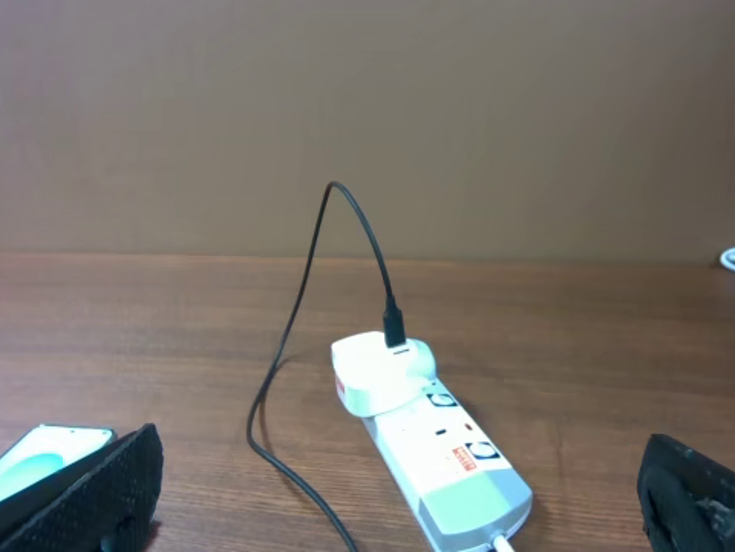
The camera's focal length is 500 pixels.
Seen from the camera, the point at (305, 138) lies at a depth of 608 mm.
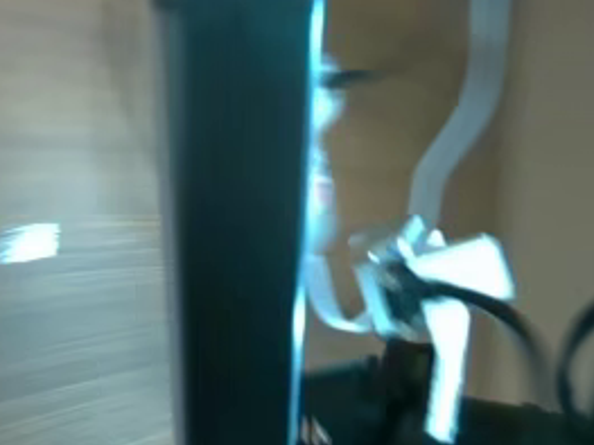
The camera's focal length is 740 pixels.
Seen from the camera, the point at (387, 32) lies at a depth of 699 mm.
